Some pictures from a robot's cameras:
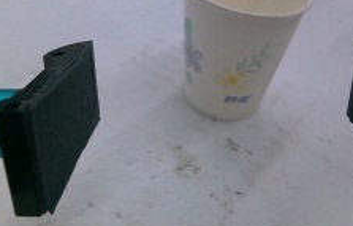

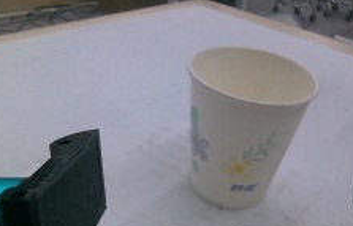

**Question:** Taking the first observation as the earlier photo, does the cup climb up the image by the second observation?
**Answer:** no

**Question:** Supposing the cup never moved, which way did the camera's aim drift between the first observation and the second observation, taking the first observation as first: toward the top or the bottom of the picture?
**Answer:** the top

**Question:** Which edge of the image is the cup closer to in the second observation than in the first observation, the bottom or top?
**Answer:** bottom

